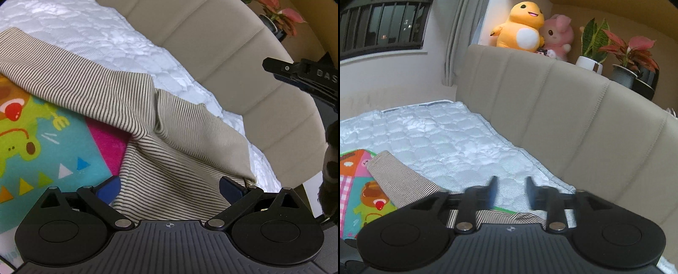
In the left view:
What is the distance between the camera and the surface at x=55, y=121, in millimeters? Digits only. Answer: 140
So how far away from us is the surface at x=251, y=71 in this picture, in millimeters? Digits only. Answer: 430
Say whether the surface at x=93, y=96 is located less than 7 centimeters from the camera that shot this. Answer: No.
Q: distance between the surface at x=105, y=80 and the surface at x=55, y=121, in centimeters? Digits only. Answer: 8.6
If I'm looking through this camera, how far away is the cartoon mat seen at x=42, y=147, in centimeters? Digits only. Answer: 11.8
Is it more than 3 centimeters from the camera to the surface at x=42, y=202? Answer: Yes.
